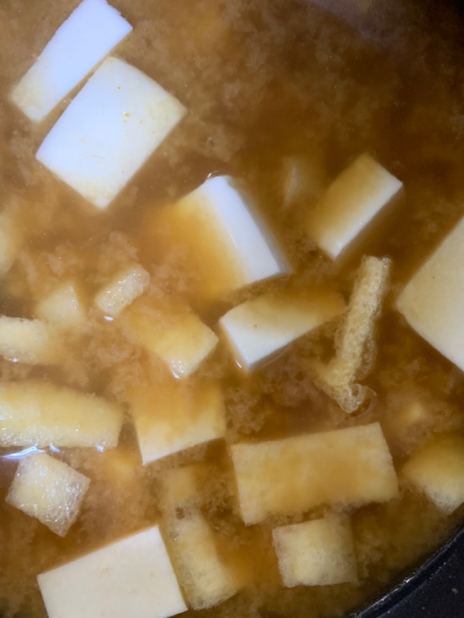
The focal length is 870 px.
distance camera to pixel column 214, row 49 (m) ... 0.197
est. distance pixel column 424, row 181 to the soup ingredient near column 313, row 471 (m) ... 0.068
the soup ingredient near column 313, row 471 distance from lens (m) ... 0.179
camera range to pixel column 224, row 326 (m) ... 0.185
